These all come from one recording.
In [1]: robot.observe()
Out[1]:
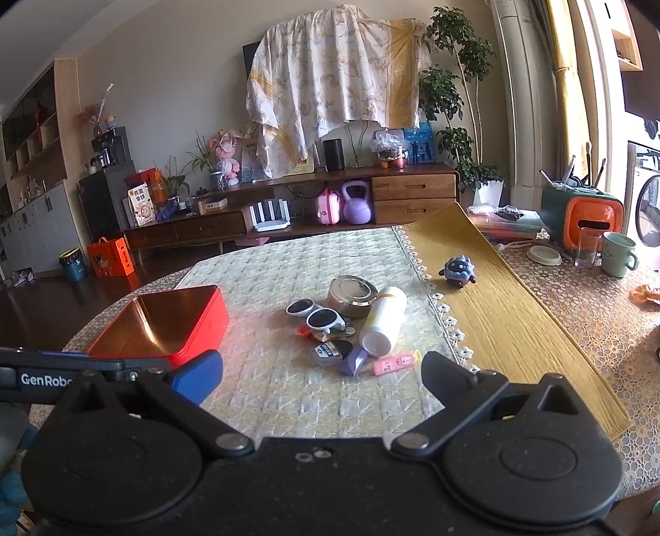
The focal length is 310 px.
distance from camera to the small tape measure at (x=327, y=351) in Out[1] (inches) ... 15
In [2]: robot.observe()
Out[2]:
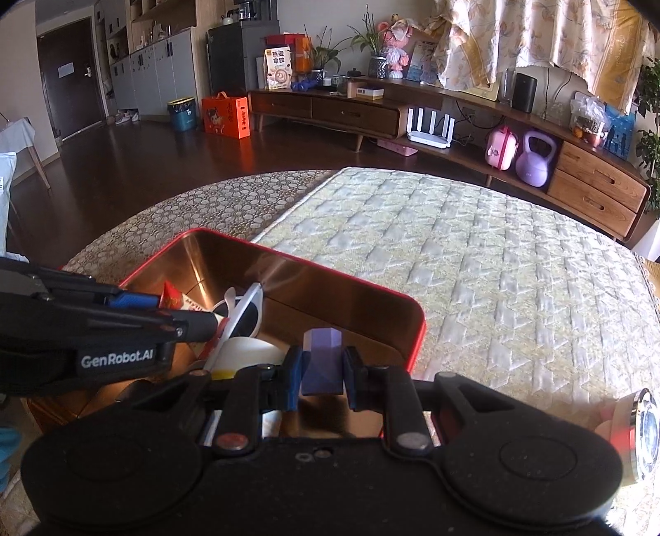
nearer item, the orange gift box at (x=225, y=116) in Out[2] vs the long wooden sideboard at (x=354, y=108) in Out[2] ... long wooden sideboard
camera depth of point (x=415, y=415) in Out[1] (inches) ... 11
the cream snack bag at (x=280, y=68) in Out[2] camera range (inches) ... 69
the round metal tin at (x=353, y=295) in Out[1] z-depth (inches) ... 18
